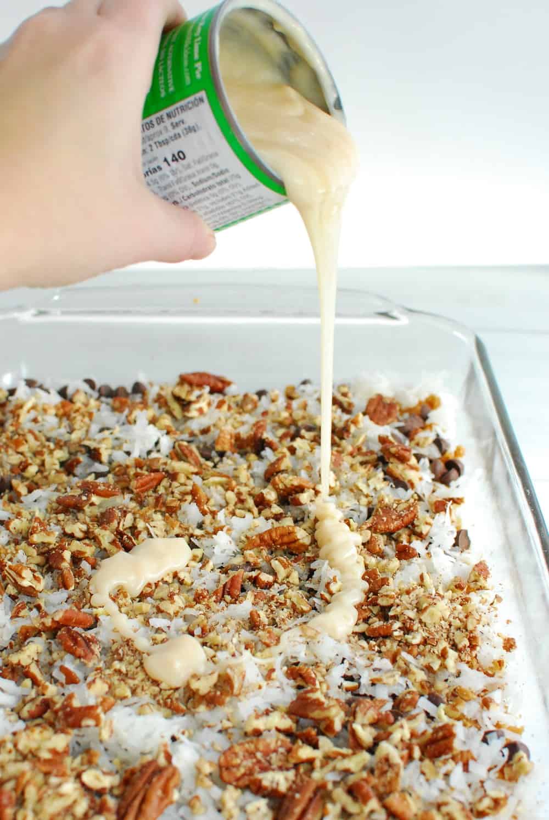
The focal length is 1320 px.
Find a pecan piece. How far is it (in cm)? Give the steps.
Location: (254, 760)
Opposite edges: (219, 774), (291, 745)
Size in the image = sqrt((291 - 219)**2 + (774 - 745)**2) = 78 px
True size ~ 2.8 cm
Depth = focal length * true size / size in the image = 1320 * 2.8 / 78 = 47.4 cm
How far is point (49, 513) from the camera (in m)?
0.608
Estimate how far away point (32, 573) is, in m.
0.558
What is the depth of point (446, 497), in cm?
62.3
